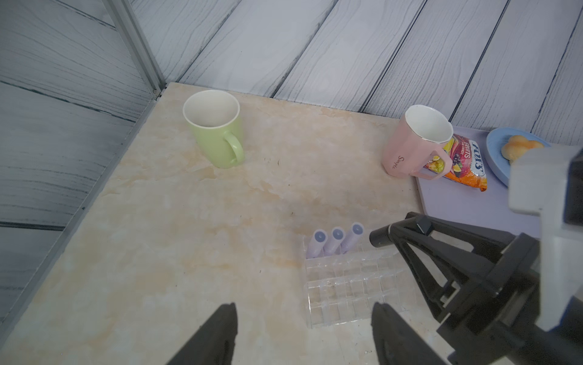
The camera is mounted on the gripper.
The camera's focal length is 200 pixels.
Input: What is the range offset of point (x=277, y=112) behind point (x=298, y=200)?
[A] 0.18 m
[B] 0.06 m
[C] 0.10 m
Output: C
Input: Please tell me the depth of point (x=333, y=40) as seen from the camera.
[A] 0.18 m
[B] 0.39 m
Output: B
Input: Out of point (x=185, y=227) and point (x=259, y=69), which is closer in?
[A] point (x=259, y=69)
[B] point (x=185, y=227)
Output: B
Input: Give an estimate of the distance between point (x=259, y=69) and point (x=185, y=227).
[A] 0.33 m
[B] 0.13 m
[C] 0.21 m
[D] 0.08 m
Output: A
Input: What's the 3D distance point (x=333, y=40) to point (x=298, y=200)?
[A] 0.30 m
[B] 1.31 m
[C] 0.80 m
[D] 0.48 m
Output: A
